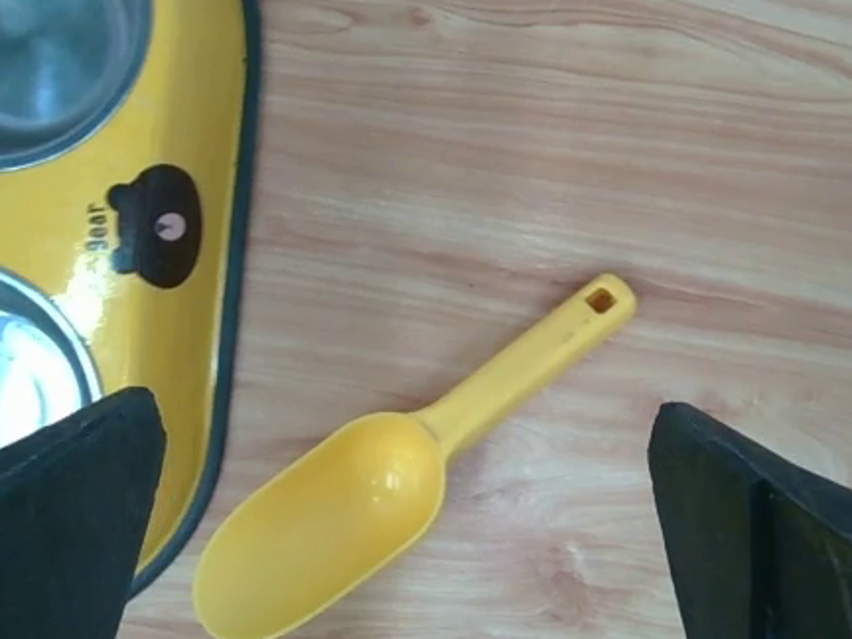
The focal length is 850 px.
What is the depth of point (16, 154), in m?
0.349
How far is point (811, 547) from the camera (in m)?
0.083
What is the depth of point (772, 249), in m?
0.406
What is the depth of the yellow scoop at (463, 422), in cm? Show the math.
Physical size ≈ 23.1 cm
Edges: (200, 617), (634, 296)
Size in the image = √((634 − 200)² + (617 − 296)²) = 540 px
Depth = focal length × physical size / size in the image = 850 × 23.1 / 540 = 36.4 cm
